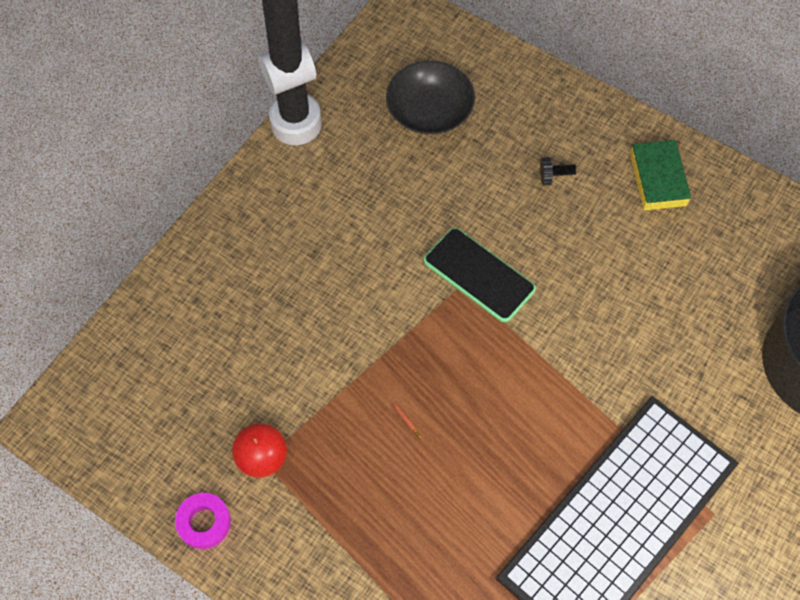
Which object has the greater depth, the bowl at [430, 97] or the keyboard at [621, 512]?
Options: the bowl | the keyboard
the bowl
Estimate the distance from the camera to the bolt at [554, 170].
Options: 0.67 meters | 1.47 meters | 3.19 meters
1.47 meters
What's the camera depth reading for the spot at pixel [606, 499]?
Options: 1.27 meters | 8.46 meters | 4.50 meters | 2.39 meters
1.27 meters
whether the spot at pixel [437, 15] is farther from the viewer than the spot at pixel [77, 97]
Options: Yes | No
No
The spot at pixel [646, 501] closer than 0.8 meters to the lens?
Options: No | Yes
No
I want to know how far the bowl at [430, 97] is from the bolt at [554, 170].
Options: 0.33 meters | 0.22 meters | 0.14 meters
0.22 meters
